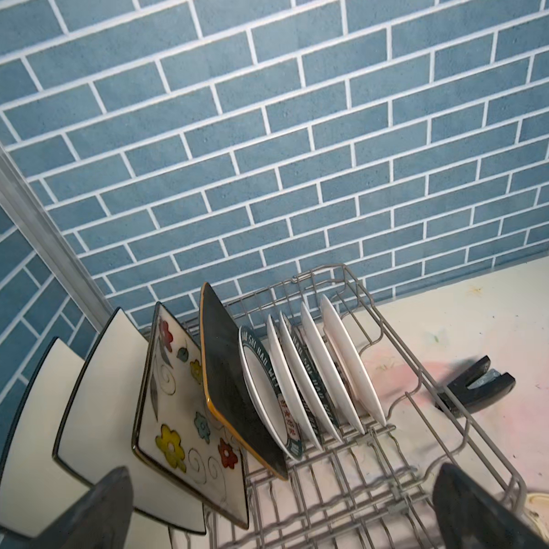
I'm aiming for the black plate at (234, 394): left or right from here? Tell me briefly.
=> That's left.
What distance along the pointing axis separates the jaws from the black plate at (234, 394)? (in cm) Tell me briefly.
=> 20.2 centimeters from the fingertips.
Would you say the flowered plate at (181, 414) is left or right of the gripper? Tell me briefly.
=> Should be left.
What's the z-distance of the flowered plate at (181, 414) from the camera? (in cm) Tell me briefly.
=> 35.4 centimeters or so.
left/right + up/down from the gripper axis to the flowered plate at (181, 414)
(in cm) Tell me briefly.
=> Go 11.7 centimeters to the left and 18.7 centimeters down.
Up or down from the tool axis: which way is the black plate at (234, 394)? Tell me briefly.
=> You'd move down.
